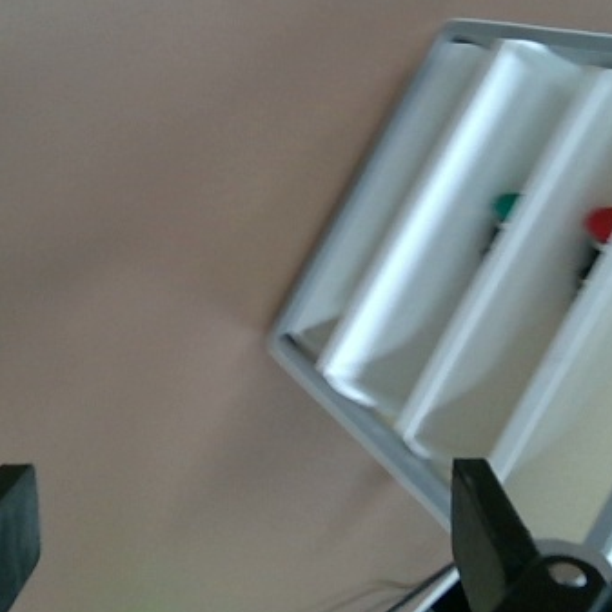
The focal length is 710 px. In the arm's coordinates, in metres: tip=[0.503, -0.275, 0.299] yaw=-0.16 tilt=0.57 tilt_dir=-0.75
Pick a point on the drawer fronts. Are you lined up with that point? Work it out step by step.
Drawer fronts: at (523, 267)
Spot straight below the gripper: (29, 147)
Gap right in the picture: about 0.247 m
Gap up in the picture: about -0.074 m
Picture right, in the arm's axes = (cos(yaw), sin(yaw)) = (cos(-0.16), sin(-0.16)) = (0.987, -0.159)
Picture up, in the arm's axes = (-sin(yaw), cos(yaw)) = (0.159, 0.987)
Move = gap right * picture right + gap up * picture up = 0.247 * (0.987, -0.159) + (-0.074) * (0.159, 0.987) = (0.232, -0.112) m
New position = tip + move = (0.503, -0.275) + (0.232, -0.112) = (0.735, -0.387) m
Distance to move = sqrt(0.232^2 + (-0.112)^2) = 0.258 m
Lined up (within 0.02 m)? 0.258 >= 0.02, so no
